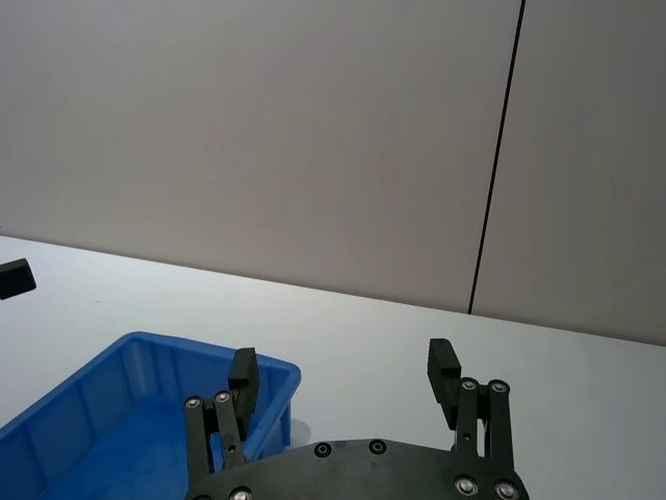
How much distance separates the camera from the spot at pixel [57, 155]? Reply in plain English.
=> From the viewpoint of this photo, the spot at pixel [57, 155] is 66.6 cm away.
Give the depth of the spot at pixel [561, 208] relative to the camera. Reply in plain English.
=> In this image, the depth of the spot at pixel [561, 208] is roughly 49.1 cm.
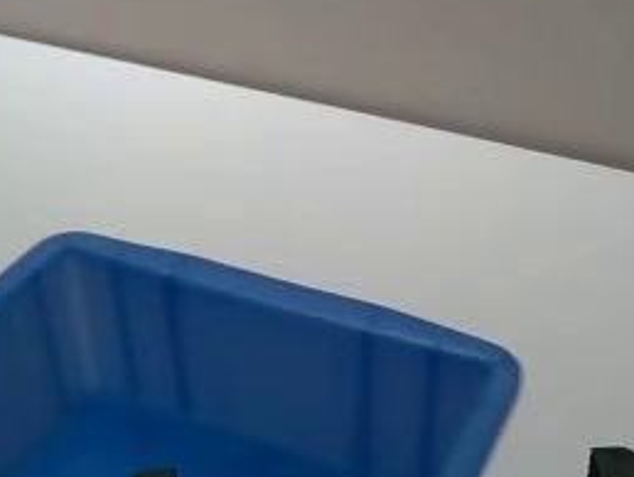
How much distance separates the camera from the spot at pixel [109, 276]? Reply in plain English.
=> From the viewpoint of this photo, the spot at pixel [109, 276] is 35.1 cm away.
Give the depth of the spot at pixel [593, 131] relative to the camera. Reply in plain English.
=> In this image, the depth of the spot at pixel [593, 131] is roughly 53.8 cm.
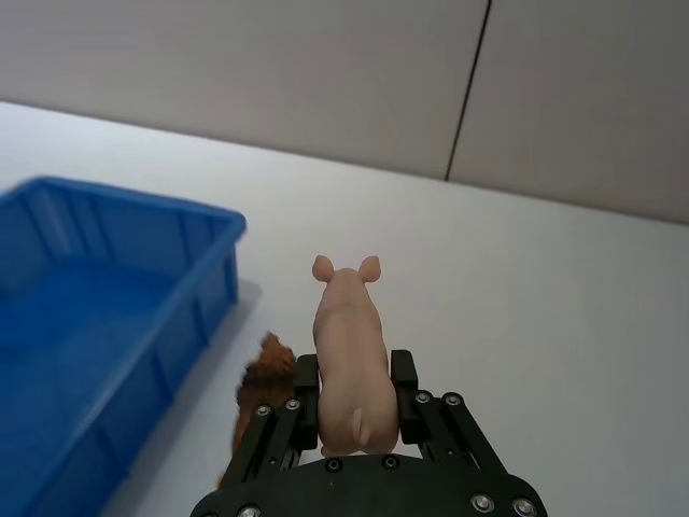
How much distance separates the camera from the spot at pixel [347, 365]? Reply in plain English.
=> From the viewpoint of this photo, the spot at pixel [347, 365] is 15.4 cm away.
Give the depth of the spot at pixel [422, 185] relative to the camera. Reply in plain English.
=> In this image, the depth of the spot at pixel [422, 185] is roughly 51.5 cm.
